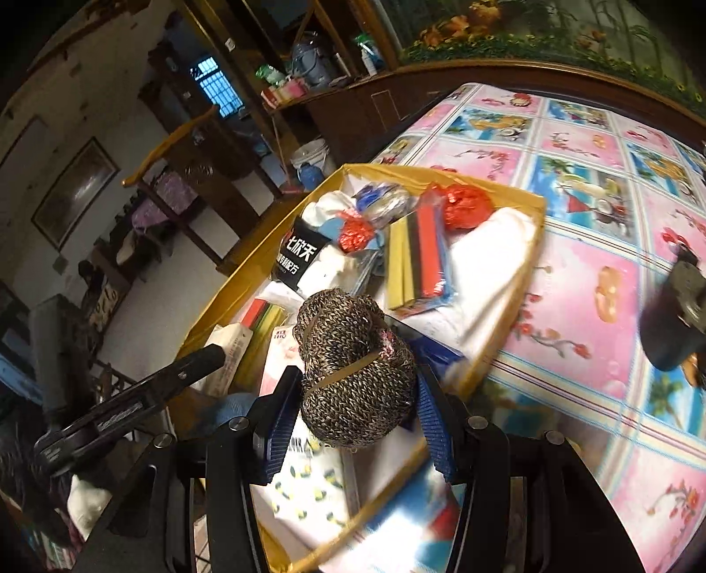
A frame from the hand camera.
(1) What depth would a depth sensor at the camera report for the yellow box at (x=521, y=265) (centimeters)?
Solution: 16.3 cm
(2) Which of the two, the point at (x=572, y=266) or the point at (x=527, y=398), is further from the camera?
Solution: the point at (x=572, y=266)
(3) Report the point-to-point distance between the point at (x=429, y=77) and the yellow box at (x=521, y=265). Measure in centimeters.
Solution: 131.5 cm
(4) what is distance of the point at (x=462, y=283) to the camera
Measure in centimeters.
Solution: 18.0 cm
